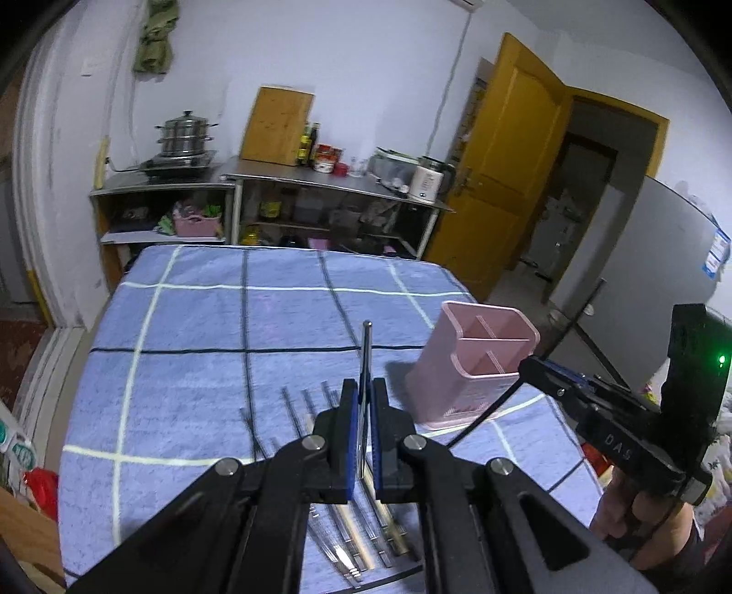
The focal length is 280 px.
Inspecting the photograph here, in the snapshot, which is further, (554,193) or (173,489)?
(554,193)

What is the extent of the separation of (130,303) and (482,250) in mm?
1962

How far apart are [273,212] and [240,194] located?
0.370 meters

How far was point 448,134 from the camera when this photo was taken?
1536 millimetres

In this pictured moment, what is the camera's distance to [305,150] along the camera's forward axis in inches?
52.69

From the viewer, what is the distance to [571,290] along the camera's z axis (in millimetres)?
2408

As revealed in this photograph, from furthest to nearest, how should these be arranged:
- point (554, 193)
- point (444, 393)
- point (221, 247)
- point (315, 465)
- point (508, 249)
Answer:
point (554, 193)
point (508, 249)
point (221, 247)
point (444, 393)
point (315, 465)

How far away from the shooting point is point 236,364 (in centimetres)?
33.5

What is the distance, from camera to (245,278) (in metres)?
0.481

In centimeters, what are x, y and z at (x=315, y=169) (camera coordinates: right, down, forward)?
(-25.0, -78.1, 136.2)

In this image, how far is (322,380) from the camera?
35.7 centimetres

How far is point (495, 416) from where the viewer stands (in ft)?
1.237

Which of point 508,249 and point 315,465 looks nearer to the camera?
point 315,465

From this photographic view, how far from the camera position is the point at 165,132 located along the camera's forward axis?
2.708 feet

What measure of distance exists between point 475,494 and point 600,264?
122.57 inches

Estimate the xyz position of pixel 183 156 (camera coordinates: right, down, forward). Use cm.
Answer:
(-78.7, -69.9, 91.3)

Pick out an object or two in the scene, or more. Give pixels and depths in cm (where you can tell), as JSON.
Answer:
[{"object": "thin metal chopstick", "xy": [366, 352]}, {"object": "cutting board", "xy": [277, 126], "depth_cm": 120.4}, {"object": "steel counter", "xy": [320, 178], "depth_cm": 121.8}, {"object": "yellow door", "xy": [503, 160], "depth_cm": 137.8}, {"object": "steamer pot", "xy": [183, 135], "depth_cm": 86.6}, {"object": "blue checked cloth", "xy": [192, 320], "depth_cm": 36.6}]

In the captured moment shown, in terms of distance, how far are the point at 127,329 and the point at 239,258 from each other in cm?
27.3
